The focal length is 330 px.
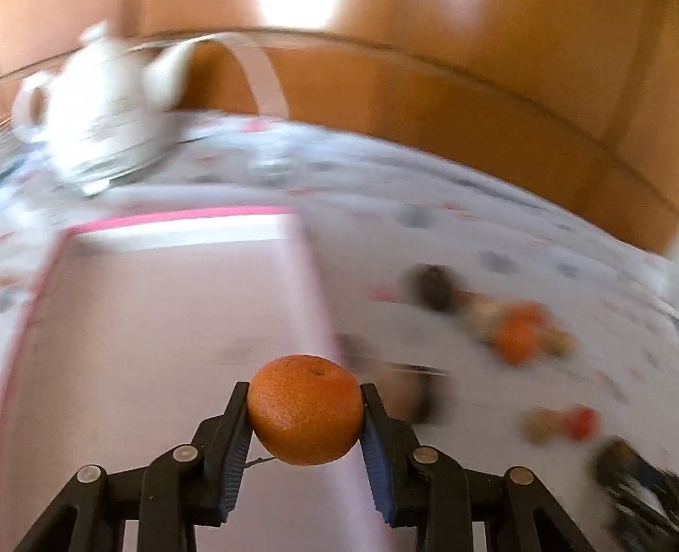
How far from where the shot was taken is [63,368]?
0.141 metres

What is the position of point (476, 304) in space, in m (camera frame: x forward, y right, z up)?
(0.235, 0.105, -0.020)

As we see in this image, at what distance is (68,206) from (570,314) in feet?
1.800

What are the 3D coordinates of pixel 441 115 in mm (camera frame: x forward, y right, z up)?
(401, 145, 223)

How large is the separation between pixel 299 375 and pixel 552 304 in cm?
32.2

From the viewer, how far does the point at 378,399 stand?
0.102 m

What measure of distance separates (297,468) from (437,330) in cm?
14.3

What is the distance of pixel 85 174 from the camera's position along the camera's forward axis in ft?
0.871

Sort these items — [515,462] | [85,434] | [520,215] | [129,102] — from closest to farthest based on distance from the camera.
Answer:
[85,434]
[515,462]
[129,102]
[520,215]

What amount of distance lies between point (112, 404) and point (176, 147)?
349 mm

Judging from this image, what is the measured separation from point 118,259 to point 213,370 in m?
0.129

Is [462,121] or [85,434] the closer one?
[85,434]

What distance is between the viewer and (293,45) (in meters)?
0.344

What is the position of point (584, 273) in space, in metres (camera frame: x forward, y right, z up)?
(0.352, 0.333, 0.012)

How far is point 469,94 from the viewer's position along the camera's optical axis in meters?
0.376

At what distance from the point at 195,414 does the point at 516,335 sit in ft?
0.724

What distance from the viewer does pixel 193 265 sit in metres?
0.224

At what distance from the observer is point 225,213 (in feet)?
0.783

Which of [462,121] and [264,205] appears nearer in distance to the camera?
[264,205]

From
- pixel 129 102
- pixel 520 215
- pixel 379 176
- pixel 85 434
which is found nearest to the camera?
pixel 85 434

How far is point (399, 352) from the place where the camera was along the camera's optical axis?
0.694 feet

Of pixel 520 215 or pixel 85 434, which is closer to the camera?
pixel 85 434

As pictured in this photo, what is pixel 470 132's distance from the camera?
1.352ft
